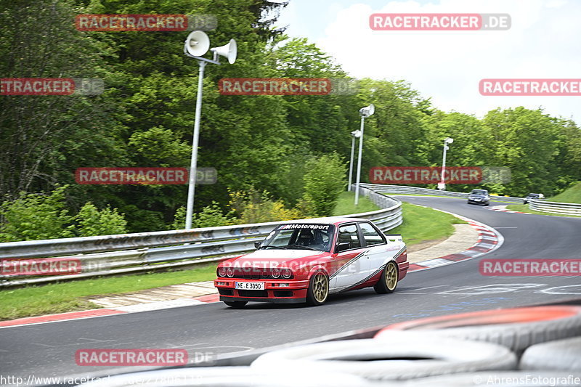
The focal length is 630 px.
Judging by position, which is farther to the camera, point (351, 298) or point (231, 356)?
point (351, 298)

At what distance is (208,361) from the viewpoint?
3.06 m

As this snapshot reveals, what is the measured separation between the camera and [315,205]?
2952cm

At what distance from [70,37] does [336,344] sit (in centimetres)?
2643

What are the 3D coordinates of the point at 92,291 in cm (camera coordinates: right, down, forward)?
(-401, 198, 1277)

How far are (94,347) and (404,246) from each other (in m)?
7.89

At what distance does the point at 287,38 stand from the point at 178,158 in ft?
131

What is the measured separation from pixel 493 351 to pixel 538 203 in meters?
49.5

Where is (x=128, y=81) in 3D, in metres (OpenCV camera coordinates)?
(-9.09, -6.26, 35.34)

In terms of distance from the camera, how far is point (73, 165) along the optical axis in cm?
3000

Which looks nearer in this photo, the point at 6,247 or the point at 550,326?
the point at 550,326

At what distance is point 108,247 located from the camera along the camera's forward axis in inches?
580

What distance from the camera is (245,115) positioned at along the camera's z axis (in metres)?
39.7

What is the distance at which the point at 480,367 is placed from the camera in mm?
2105

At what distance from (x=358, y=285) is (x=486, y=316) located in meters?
9.63

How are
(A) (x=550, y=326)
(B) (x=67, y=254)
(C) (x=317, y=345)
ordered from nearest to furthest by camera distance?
(A) (x=550, y=326) → (C) (x=317, y=345) → (B) (x=67, y=254)

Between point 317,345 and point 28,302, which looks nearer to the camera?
point 317,345

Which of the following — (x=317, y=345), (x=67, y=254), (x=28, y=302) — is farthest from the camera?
(x=67, y=254)

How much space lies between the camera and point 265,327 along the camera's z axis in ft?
29.1

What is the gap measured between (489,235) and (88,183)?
62.2 feet

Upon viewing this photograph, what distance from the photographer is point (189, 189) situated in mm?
19047

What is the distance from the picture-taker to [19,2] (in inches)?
998

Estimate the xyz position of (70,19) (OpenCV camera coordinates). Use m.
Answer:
(-9.17, -7.27, 26.33)
